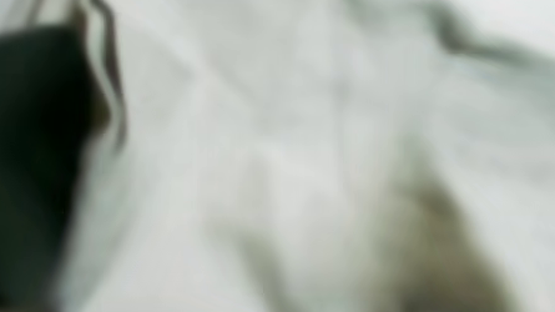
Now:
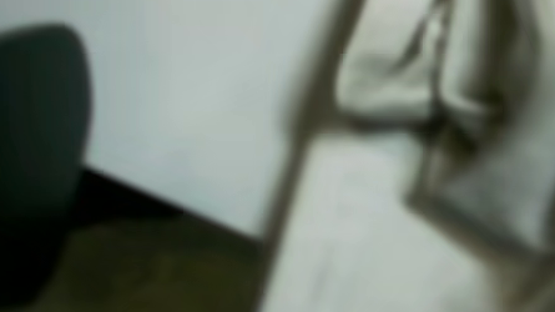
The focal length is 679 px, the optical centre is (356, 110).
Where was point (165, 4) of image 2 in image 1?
out of view
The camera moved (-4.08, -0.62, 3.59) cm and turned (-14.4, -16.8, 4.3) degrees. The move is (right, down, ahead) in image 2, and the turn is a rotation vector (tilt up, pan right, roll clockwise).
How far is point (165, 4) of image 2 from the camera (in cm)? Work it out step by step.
Same point in image 1: out of view, so can't triangulate
Depth ≈ 12.9 cm
